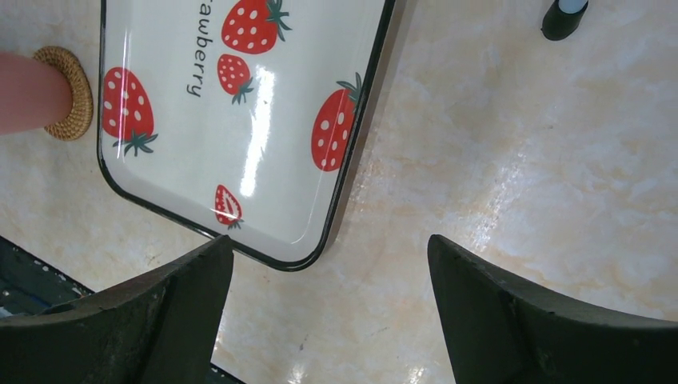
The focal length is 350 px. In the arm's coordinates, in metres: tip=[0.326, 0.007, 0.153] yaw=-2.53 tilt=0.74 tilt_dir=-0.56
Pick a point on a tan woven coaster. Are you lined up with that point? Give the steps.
Tan woven coaster: pixel (55, 56)
Going straight down, the gripper lands at: (390, 187)
Offset right in the image ≈ -0.362 m
Offset up in the image ≈ 0.120 m
Image right, in the arm's axes = (cos(yaw), sin(yaw)) = (cos(-2.53), sin(-2.53)) = (-0.819, -0.574)
Image up, in the arm's axes = (-sin(yaw), cos(yaw)) = (0.574, -0.819)
Move = offset right * image right + offset up * image up = -0.362 * (-0.819, -0.574) + 0.120 * (0.574, -0.819) = (0.365, 0.110) m
New position = tip + move = (0.326, 0.007) + (0.365, 0.110) = (0.691, 0.117) m
Length of the move = sqrt(0.365^2 + 0.110^2) = 0.381 m
Lined up (within 0.02 m)? 0.381 >= 0.02, so no
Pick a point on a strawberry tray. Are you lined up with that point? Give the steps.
Strawberry tray: pixel (241, 80)
Going straight down, the gripper lands at: (390, 187)
Offset right in the image ≈ -0.132 m
Offset up in the image ≈ 0.087 m
Image right, in the arm's axes = (cos(yaw), sin(yaw)) = (cos(-2.53), sin(-2.53)) = (-0.819, -0.574)
Image up, in the arm's axes = (-sin(yaw), cos(yaw)) = (0.574, -0.819)
Move = offset right * image right + offset up * image up = -0.132 * (-0.819, -0.574) + 0.087 * (0.574, -0.819) = (0.158, 0.005) m
New position = tip + move = (0.326, 0.007) + (0.158, 0.005) = (0.484, 0.012) m
Length of the move = sqrt(0.158^2 + 0.005^2) = 0.158 m
Lined up (within 0.02 m)? 0.158 >= 0.02, so no
